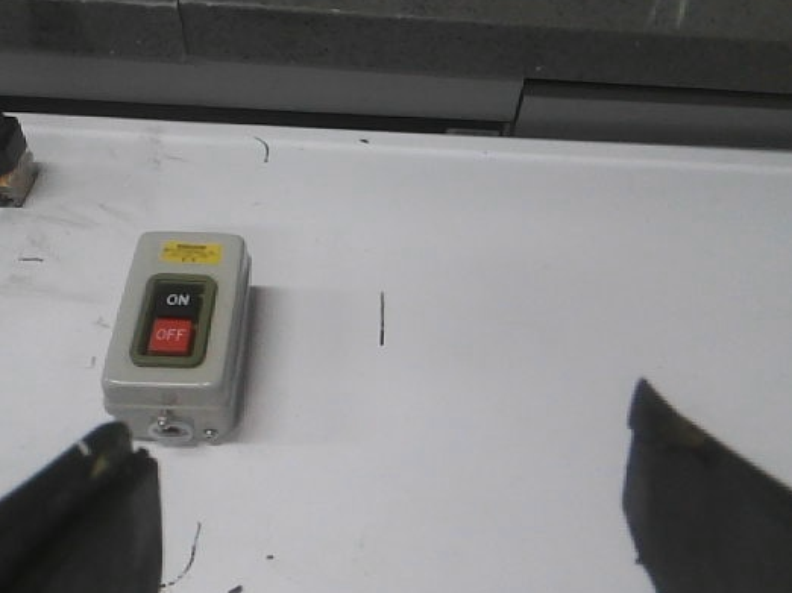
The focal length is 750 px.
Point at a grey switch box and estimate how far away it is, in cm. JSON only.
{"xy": [175, 355], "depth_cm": 34.0}
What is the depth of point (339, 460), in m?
0.37
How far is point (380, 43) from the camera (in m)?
0.47
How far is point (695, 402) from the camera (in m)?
0.40
